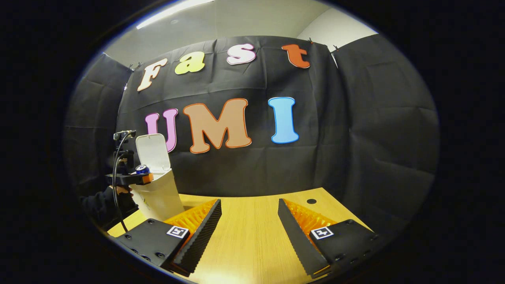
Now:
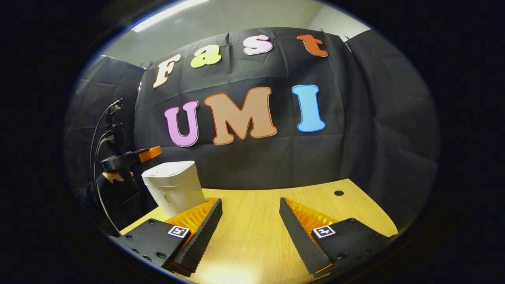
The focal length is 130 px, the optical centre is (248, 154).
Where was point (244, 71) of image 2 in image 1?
[224, 81]
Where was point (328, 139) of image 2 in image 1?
[301, 150]
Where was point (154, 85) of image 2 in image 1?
[139, 88]
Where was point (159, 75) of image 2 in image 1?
[144, 78]
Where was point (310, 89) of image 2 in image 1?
[286, 102]
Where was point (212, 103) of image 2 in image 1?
[191, 112]
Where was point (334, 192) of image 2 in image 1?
[307, 200]
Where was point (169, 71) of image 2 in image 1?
[154, 75]
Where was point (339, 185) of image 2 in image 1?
[312, 193]
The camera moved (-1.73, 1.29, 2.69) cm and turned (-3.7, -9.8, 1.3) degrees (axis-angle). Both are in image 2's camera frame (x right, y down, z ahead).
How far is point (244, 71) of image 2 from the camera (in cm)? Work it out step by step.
Same point in image 1: (224, 81)
Lens distortion: too large to triangulate
Estimated depth ~ 59.7 cm
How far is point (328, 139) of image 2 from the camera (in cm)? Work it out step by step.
Same point in image 1: (301, 150)
Lens distortion: too large to triangulate
Estimated depth ~ 61.8 cm
